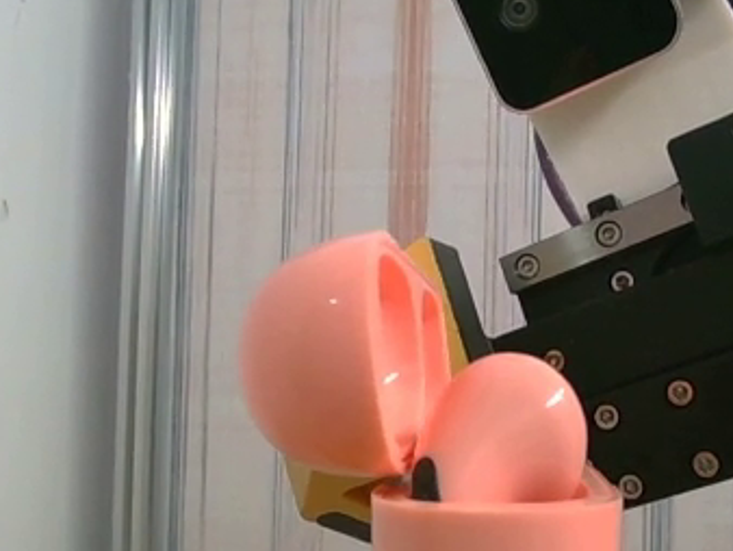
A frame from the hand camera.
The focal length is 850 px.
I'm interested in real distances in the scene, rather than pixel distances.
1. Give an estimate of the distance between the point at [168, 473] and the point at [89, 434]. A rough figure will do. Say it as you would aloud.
Nine centimetres
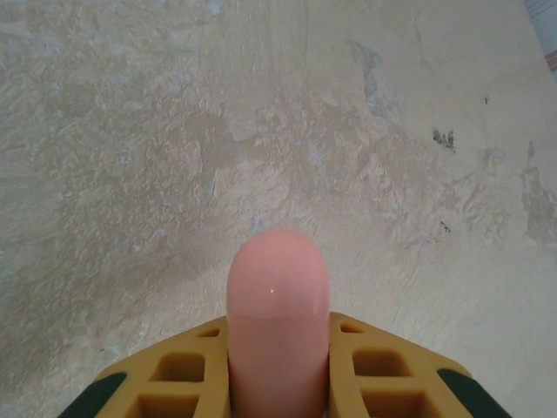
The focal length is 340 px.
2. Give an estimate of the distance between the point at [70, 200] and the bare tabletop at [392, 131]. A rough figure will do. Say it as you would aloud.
Twenty centimetres
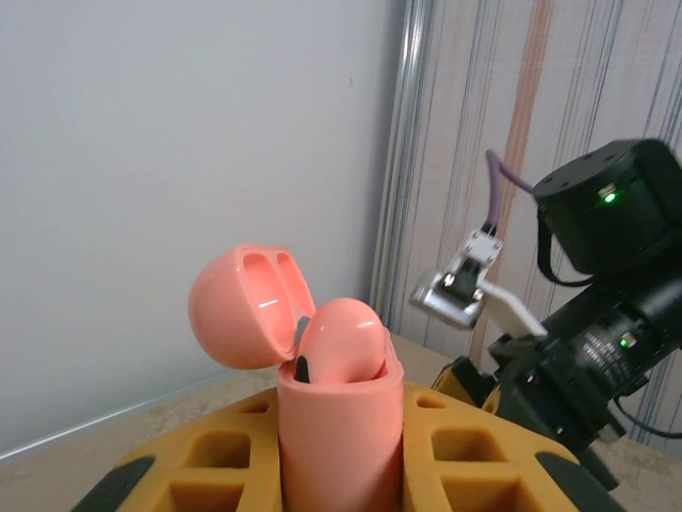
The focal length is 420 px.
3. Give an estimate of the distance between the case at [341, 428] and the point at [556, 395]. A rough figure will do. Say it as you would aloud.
Eighteen centimetres
